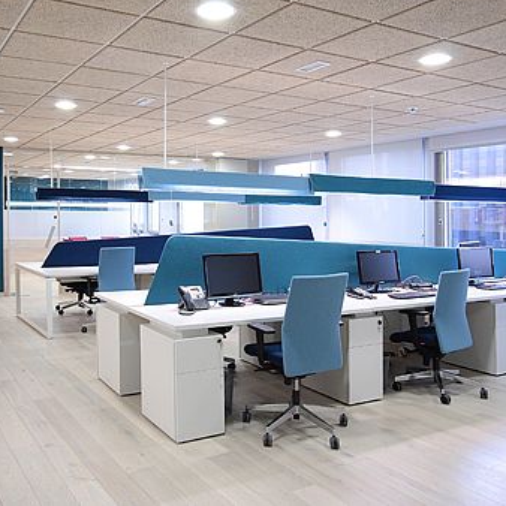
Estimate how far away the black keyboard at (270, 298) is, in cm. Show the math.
Edge pixels: (252, 299), (286, 299)
Physical size across the line of sight: about 27.2 cm
Apparent size = 286 - 252 = 34 px
Focal length: about 550 px
Distance from the camera = focal length * physical size / apparent size = 550 * 27.2 / 34 = 440.0 cm
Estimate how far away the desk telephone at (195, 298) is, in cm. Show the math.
Edge pixels: (179, 305), (209, 305)
Physical size across the line of sight: about 21.6 cm
Apparent size = 209 - 179 = 30 px
Distance from the camera = focal length * physical size / apparent size = 550 * 21.6 / 30 = 396.0 cm
